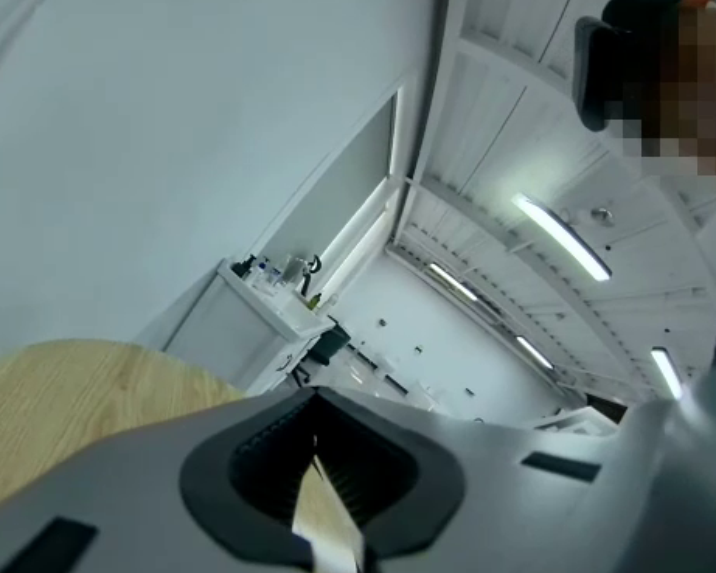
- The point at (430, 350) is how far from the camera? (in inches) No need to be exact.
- 186 inches
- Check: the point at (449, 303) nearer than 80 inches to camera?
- no
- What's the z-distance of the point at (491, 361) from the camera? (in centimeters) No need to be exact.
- 470 centimeters
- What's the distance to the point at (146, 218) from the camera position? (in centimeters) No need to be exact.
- 46 centimeters
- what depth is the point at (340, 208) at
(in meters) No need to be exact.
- 2.09 meters
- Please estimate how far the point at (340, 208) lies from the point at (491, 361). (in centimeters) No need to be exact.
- 462 centimeters
